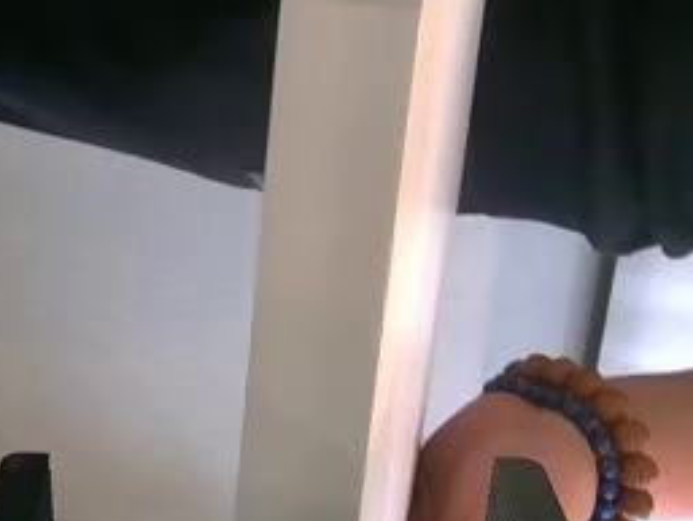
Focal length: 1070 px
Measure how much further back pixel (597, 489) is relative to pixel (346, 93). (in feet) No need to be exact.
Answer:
1
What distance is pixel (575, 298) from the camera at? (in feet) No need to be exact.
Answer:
5
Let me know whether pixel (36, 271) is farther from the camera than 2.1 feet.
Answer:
Yes.
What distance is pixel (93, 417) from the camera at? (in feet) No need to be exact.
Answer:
5
